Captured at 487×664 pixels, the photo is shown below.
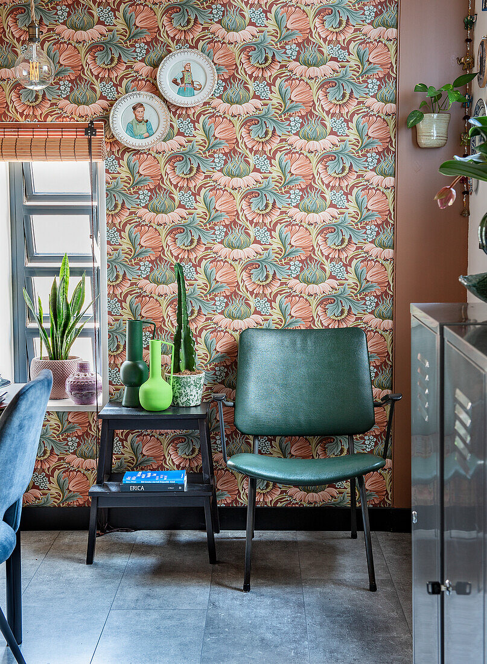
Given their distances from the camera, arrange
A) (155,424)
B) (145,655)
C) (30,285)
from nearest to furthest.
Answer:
(145,655) < (155,424) < (30,285)

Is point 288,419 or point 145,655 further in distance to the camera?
point 288,419

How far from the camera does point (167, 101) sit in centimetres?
301

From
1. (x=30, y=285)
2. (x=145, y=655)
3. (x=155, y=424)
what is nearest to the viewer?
(x=145, y=655)

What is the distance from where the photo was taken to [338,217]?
304 cm

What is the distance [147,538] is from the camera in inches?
120

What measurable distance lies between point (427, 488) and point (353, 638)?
1145 millimetres

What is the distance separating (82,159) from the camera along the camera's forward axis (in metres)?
3.07

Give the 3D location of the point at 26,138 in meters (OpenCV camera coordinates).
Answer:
(-1.05, -0.94, 3.07)

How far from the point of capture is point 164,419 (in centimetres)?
281

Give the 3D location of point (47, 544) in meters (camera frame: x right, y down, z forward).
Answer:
(-0.92, 1.00, 2.99)

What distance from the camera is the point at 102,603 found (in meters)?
2.46

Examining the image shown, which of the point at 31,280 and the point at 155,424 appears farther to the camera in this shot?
the point at 31,280

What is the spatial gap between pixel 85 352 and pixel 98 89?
1.38 m

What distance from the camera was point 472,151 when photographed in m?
2.88

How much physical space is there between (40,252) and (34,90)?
33.0 inches

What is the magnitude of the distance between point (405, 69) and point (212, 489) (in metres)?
2.11

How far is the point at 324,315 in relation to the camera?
3.09 metres

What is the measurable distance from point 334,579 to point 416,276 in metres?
1.43

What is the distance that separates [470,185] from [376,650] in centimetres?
201

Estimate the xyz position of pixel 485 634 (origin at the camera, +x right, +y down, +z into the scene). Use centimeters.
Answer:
(34, 43, 90)

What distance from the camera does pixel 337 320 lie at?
309 cm
